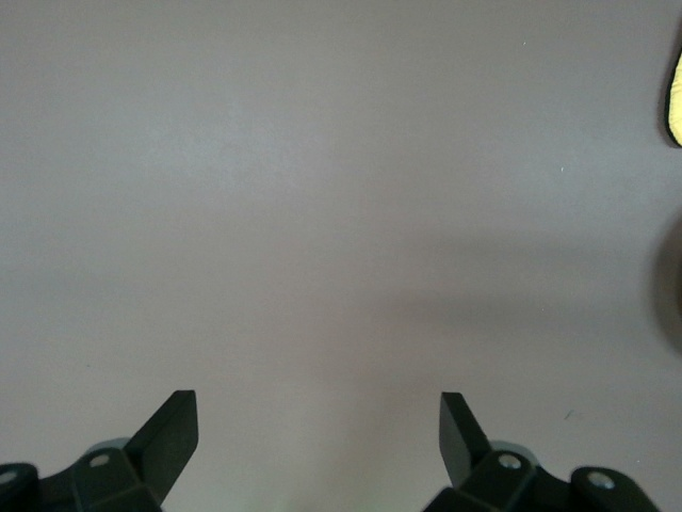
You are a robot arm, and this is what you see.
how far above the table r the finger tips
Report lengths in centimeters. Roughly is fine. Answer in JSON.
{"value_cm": 45}
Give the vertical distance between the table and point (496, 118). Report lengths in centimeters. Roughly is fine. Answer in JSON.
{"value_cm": 0}
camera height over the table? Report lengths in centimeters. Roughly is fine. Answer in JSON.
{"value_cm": 60}
